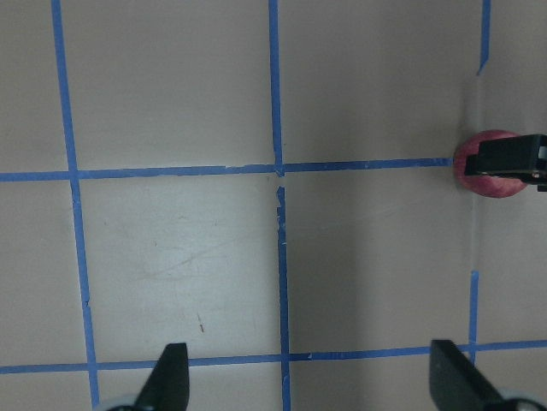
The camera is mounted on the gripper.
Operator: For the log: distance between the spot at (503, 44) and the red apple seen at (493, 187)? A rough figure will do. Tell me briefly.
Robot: Somewhere around 173 millimetres.
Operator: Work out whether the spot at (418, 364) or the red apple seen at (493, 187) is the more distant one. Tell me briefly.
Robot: Looks like the spot at (418, 364).
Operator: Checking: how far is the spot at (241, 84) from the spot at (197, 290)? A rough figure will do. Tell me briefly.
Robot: Approximately 251 millimetres.
